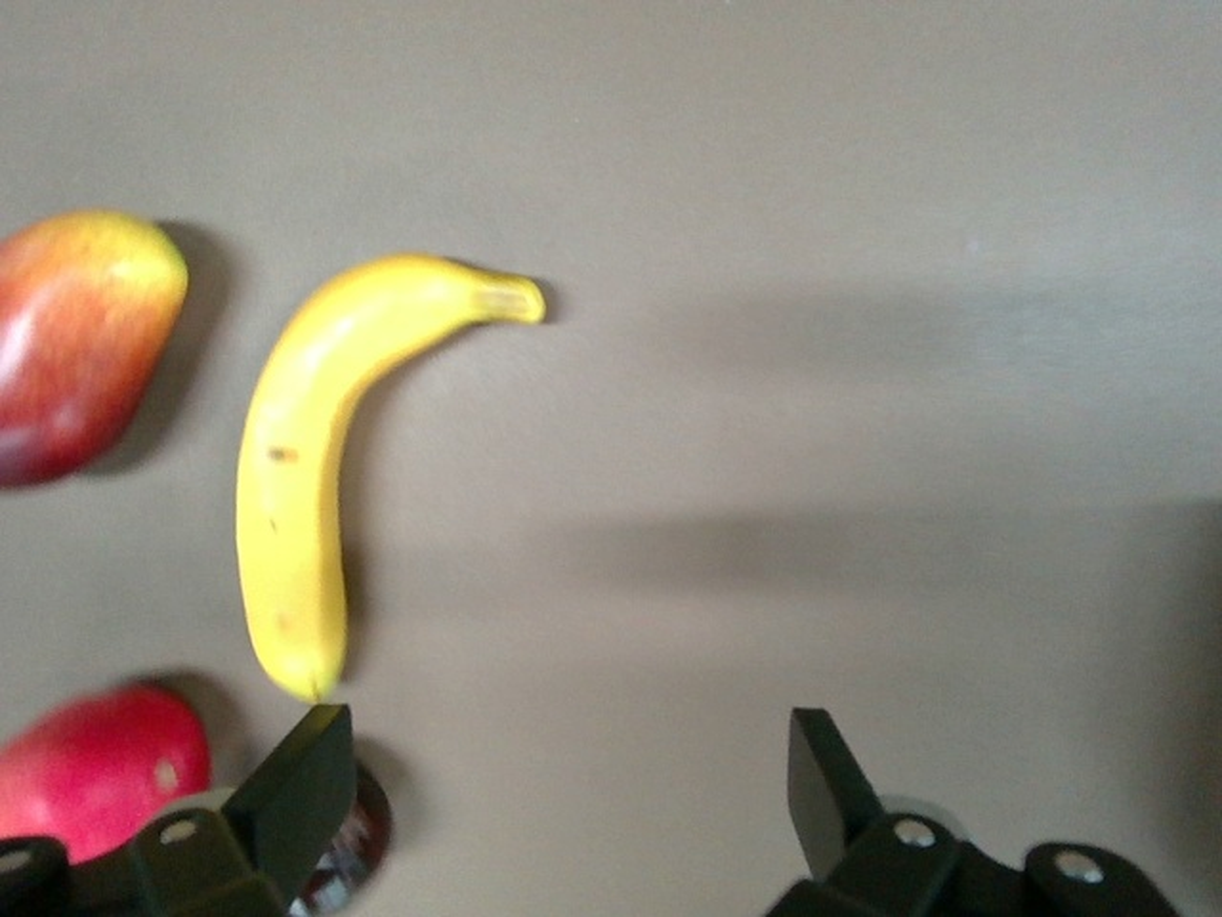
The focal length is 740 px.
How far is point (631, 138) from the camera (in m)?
0.28
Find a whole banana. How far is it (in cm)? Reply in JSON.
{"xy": [304, 478], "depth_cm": 27.2}
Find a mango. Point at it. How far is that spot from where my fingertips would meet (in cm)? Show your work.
Where the fingertips would meet: pixel (570, 746), depth ≈ 16.4 cm
Mango: pixel (77, 337), depth ≈ 25.4 cm
Ahead = object depth − fingertip depth = 25.4 − 16.4 = 9.0 cm
Right of the fingertips ≈ -17.7 cm
Down from the fingertips ≈ -10.7 cm
Distance = √(ahead² + right² + down²) = √(9.0² + (-17.7)² + (-10.7)²) = 22.6 cm
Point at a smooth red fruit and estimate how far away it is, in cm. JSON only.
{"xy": [88, 765], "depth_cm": 27.0}
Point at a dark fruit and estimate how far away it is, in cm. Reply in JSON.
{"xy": [356, 839], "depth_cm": 28.8}
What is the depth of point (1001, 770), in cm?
31.7
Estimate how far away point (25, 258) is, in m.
0.25
